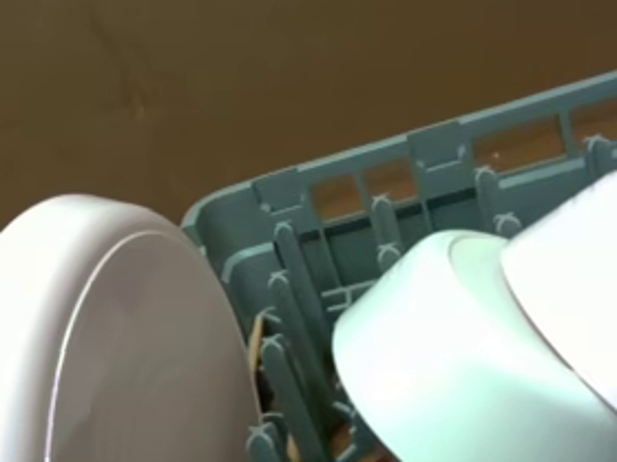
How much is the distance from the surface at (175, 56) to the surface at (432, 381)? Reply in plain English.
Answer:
A straight line from the surface at (175, 56) to the surface at (432, 381) would be 0.422 m long.
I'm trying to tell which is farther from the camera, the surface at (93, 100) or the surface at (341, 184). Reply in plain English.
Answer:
From the camera's viewpoint, the farther of the surface at (93, 100) and the surface at (341, 184) is the surface at (93, 100).
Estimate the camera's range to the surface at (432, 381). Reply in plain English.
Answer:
The depth at the surface at (432, 381) is 0.226 m.
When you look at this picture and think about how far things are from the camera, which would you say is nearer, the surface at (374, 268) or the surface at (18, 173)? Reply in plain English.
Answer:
Between the surface at (18, 173) and the surface at (374, 268), the nearer to the camera turns out to be the surface at (374, 268).
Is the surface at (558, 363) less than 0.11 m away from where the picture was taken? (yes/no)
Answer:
No
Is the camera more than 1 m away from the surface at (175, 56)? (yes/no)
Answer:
No
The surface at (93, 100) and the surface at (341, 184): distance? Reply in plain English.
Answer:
The direct distance between the surface at (93, 100) and the surface at (341, 184) works out to 0.265 m.
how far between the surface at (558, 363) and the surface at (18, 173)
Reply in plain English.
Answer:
The actual distance between the surface at (558, 363) and the surface at (18, 173) is close to 0.522 m.
